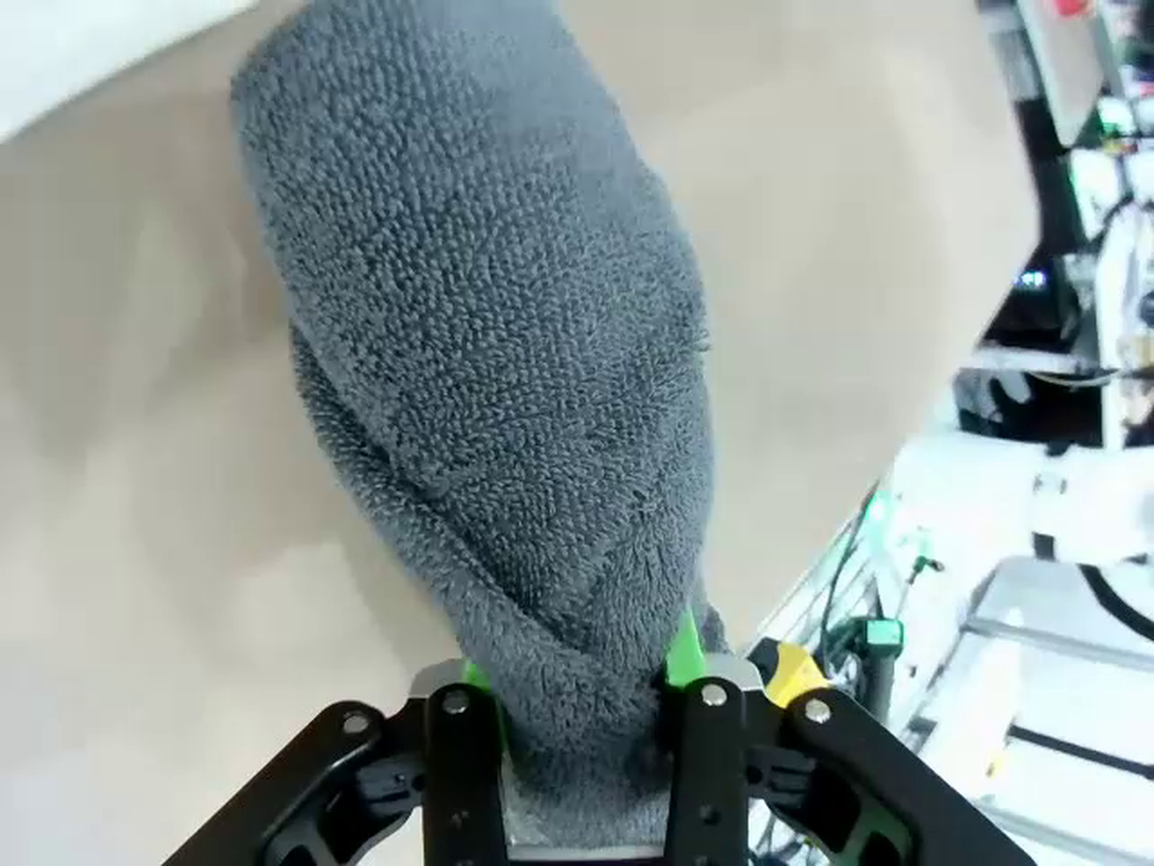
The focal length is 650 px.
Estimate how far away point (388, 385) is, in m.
0.09
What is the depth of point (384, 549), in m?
0.20
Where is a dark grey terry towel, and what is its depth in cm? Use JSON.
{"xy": [482, 253], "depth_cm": 8.9}
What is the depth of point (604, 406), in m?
0.10
